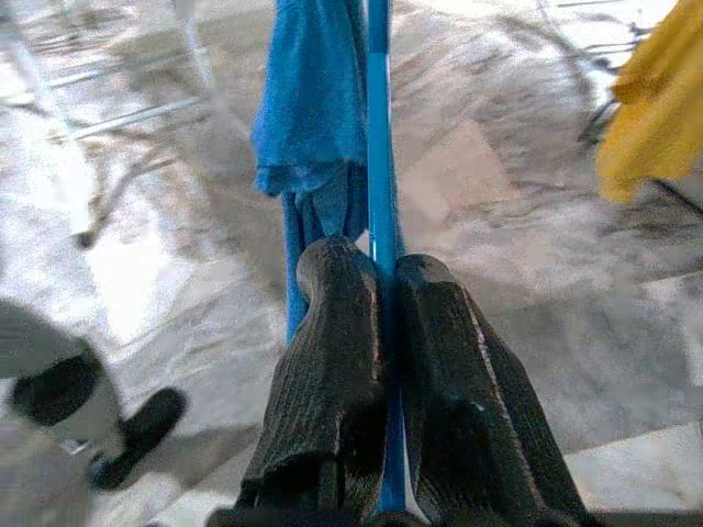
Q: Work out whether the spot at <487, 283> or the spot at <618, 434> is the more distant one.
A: the spot at <487, 283>
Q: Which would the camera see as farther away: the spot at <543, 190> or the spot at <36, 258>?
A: the spot at <543, 190>
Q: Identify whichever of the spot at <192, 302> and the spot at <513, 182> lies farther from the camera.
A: the spot at <513, 182>
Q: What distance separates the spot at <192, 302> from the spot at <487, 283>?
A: around 63.2 centimeters
